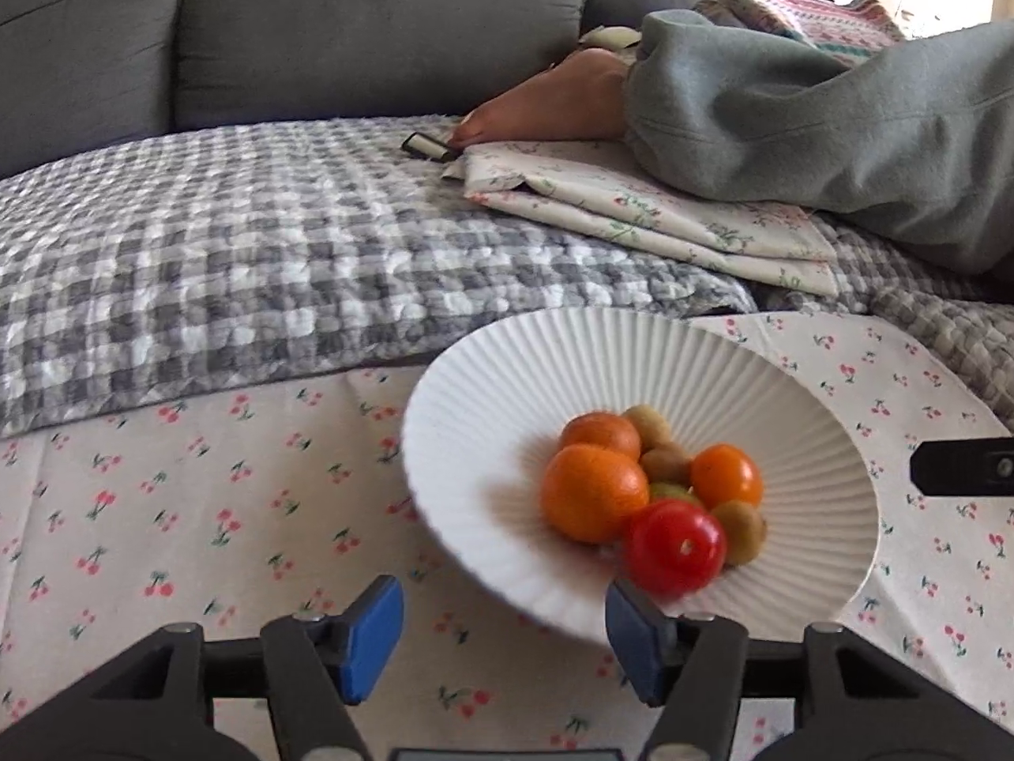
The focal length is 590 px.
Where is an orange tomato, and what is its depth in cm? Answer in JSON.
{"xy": [593, 487], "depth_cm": 22.2}
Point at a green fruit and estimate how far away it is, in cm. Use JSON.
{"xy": [742, 520], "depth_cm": 21.8}
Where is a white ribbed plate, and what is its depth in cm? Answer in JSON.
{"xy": [488, 413], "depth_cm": 27.6}
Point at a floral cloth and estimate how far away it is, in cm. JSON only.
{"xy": [593, 188], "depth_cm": 38.8}
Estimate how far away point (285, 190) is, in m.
0.394
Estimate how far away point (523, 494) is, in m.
0.254
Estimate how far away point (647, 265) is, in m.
0.397
